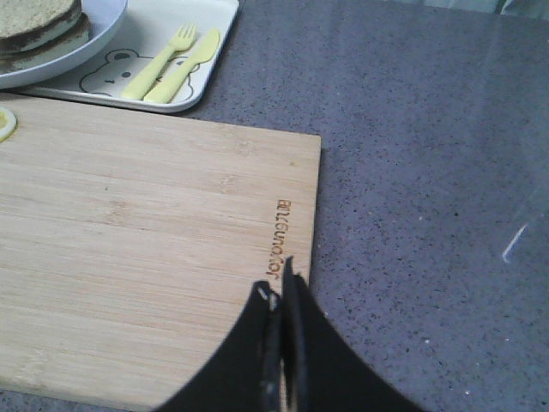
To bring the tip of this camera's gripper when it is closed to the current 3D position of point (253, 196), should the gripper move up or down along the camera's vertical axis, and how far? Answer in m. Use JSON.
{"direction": "up", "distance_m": 0.031}

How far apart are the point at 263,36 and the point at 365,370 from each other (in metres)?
0.520

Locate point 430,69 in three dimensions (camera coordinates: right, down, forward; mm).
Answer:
(190, -152, 510)

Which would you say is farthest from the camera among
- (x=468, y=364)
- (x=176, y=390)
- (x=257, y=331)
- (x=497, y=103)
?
(x=497, y=103)

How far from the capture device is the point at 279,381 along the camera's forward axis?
0.081m

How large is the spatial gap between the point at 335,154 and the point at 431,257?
0.127 m

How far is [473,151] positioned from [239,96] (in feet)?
0.780

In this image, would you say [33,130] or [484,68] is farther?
[484,68]

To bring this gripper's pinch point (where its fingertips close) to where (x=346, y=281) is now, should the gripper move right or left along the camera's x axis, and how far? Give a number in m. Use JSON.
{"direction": "right", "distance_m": 0.050}

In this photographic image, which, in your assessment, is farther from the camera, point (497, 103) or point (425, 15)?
point (425, 15)

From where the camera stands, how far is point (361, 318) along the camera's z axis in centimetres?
28.0

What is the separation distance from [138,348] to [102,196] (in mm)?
124

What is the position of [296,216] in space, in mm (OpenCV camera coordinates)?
(18, 15, 314)

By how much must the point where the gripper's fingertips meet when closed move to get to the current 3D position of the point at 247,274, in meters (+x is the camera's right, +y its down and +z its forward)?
(-0.019, 0.019, 0.161)

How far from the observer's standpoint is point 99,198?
31.4 cm

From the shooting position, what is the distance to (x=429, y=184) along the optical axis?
0.373 metres

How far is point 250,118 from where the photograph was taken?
420mm

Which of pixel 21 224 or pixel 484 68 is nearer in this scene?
pixel 21 224

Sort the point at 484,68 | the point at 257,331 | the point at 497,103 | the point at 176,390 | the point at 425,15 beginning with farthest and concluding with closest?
1. the point at 425,15
2. the point at 484,68
3. the point at 497,103
4. the point at 176,390
5. the point at 257,331

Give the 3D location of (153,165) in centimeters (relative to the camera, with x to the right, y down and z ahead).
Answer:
(-9.5, -2.5, 34.1)

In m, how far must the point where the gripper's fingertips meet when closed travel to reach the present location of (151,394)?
0.147

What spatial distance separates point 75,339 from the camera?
0.242 metres

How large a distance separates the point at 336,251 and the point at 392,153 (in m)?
0.133

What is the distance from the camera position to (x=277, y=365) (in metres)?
0.087

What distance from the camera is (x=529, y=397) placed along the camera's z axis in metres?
0.253

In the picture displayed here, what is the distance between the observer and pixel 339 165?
38.2cm

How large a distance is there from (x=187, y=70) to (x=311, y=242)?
0.260 metres
